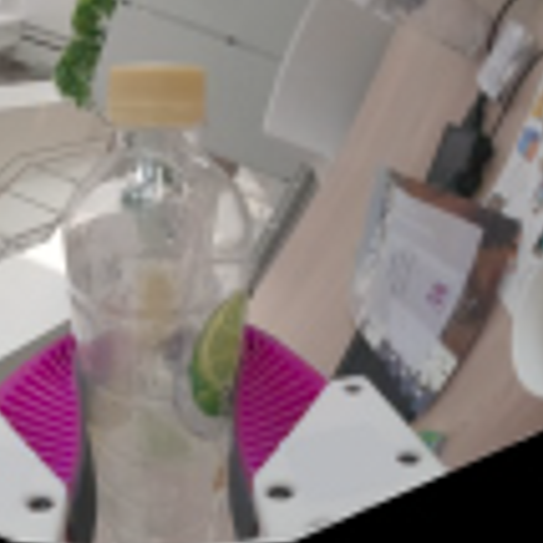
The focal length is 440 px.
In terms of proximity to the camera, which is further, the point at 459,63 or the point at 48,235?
the point at 48,235

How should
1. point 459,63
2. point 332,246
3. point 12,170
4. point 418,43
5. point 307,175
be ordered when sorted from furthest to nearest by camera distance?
point 12,170 > point 307,175 > point 332,246 > point 418,43 > point 459,63

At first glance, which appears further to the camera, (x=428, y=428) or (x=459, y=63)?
(x=459, y=63)

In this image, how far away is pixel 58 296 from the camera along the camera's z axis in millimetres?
3757

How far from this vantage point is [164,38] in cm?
247.1

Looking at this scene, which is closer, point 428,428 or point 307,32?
point 428,428

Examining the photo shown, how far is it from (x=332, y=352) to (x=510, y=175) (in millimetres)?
364

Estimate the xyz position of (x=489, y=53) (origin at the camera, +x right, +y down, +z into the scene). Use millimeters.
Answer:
(280, -229, 439)

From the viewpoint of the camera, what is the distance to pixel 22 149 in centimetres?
601.9

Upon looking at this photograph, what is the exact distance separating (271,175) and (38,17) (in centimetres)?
684.9

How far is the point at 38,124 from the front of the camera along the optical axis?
610.7cm

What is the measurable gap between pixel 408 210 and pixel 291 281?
1.444ft

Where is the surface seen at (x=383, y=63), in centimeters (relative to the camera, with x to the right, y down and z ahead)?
(23.6, -38.0, 78.1)

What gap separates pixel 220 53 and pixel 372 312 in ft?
8.120

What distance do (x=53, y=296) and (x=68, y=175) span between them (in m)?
2.986

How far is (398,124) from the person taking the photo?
67.4 centimetres

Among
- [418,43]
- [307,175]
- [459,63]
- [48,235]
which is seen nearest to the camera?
[459,63]

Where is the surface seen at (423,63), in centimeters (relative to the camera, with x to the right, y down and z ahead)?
(26.0, -30.3, 62.3)

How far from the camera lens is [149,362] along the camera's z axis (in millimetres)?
119

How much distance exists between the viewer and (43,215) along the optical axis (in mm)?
5065

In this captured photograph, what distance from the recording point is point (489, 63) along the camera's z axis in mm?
428

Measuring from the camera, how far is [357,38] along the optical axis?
83.7cm

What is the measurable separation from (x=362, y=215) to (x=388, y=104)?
0.202m
